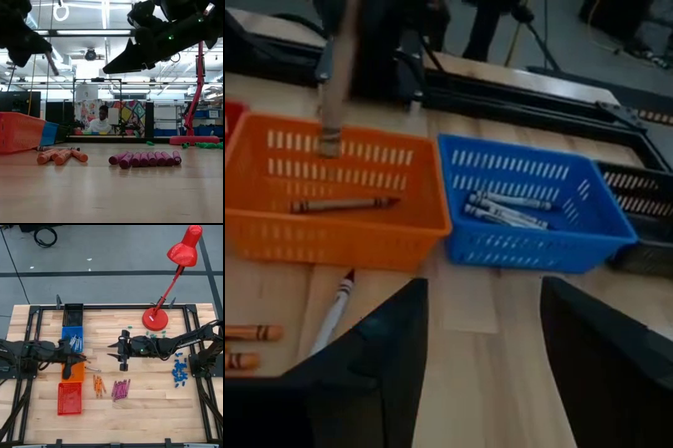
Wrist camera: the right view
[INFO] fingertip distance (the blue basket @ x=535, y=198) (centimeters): 31.0
